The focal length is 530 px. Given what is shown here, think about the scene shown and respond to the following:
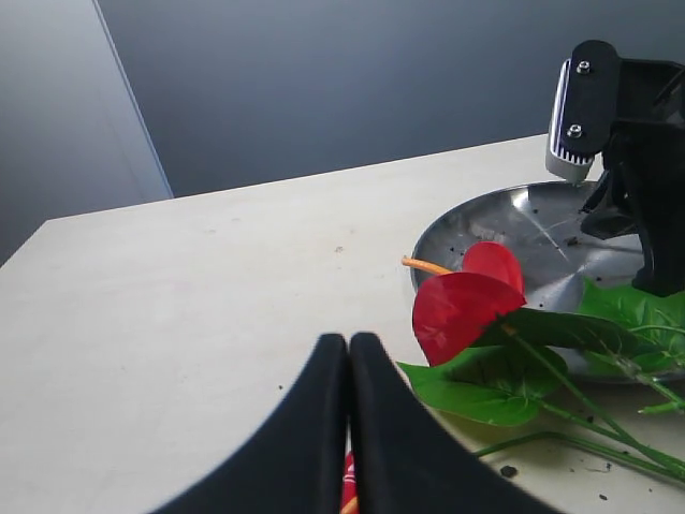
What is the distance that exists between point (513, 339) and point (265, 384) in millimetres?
183

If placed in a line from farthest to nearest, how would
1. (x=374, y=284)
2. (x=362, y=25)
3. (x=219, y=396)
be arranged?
(x=362, y=25) → (x=374, y=284) → (x=219, y=396)

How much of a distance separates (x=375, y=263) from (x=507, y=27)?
67.3 cm

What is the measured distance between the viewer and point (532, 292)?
0.44 meters

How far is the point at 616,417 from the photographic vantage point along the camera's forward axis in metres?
0.33

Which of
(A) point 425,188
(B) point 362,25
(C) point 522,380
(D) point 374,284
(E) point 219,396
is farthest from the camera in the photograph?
(B) point 362,25

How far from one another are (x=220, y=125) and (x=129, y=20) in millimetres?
233

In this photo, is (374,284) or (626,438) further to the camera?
(374,284)

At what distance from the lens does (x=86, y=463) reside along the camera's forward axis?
36.8 centimetres

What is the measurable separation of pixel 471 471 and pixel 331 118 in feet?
3.33

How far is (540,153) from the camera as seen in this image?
67.3 centimetres

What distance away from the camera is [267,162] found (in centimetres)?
108.3

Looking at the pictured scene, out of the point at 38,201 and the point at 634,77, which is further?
the point at 38,201

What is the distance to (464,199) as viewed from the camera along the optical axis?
0.60 meters

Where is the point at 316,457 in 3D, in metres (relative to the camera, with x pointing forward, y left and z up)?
(0.072, 0.003, -0.027)

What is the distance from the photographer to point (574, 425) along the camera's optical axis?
0.32 metres

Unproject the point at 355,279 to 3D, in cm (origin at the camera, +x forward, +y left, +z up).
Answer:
(49.6, -1.3, -2.1)

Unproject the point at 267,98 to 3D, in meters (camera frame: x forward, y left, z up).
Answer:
(1.003, 0.143, 0.305)

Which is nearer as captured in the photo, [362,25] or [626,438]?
[626,438]

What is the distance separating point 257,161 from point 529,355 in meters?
0.84

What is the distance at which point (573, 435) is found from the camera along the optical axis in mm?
319

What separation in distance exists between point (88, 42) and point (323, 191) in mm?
558

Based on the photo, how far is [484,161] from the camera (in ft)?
2.21
